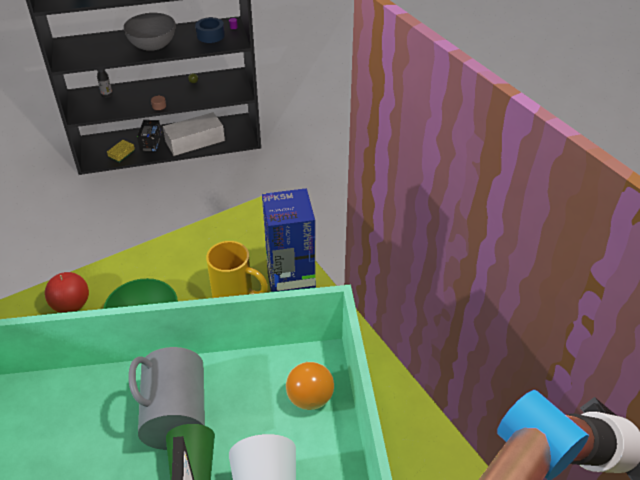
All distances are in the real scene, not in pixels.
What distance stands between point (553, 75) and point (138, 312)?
2.850 m

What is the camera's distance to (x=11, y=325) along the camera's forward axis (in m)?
1.067

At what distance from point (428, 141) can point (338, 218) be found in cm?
150.3

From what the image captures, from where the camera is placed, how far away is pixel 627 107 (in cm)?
324.7

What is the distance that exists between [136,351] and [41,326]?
0.487 ft

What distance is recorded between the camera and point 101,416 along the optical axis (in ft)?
3.580

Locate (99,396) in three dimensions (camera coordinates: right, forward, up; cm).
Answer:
(-33.5, 111.6, -23.8)

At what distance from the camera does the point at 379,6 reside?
1.222 meters

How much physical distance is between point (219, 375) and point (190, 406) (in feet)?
0.442

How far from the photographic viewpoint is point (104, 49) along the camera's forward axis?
270.0cm

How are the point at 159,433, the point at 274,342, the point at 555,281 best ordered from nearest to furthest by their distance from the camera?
the point at 159,433 < the point at 555,281 < the point at 274,342

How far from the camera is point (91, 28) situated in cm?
373.7

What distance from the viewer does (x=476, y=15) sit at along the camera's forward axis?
12.572ft

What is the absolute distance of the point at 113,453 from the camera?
1.049 meters

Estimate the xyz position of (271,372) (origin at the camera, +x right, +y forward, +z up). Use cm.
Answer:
(-7.6, 114.6, -20.7)

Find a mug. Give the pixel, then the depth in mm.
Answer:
[233,278], 1189 mm

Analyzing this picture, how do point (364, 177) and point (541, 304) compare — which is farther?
point (364, 177)

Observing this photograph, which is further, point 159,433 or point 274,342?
point 274,342
